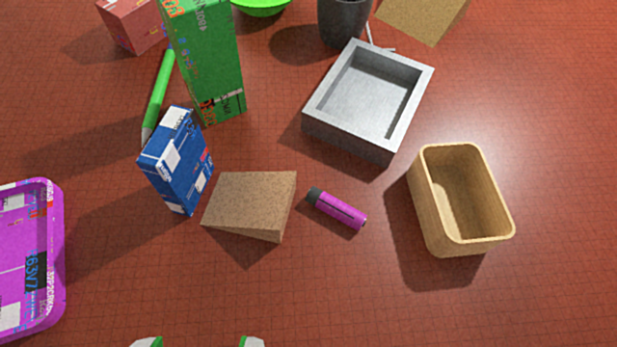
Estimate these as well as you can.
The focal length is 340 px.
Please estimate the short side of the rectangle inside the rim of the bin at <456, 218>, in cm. 4.8cm
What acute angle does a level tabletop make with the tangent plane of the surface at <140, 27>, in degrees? 90 degrees
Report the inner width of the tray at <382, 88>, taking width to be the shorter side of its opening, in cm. 7.0cm
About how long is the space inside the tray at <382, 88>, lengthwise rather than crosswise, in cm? 9.4cm
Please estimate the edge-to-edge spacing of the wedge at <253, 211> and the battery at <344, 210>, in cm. 1.0cm
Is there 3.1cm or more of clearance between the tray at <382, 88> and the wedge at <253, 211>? Yes
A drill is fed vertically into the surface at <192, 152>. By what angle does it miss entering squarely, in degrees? 90 degrees
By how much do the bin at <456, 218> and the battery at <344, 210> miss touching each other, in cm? 4.5cm
